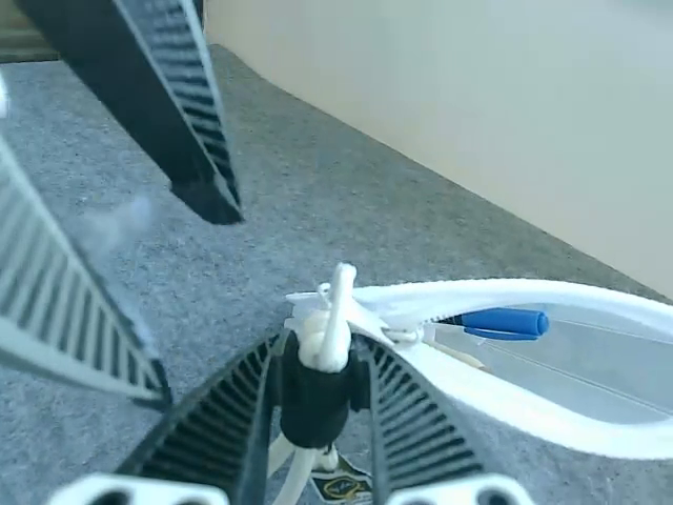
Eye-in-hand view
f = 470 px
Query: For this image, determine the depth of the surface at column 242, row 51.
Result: It's 0.633 m away.
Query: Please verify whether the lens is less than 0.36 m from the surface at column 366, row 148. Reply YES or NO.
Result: NO
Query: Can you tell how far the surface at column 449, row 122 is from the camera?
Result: Depth: 0.480 m.
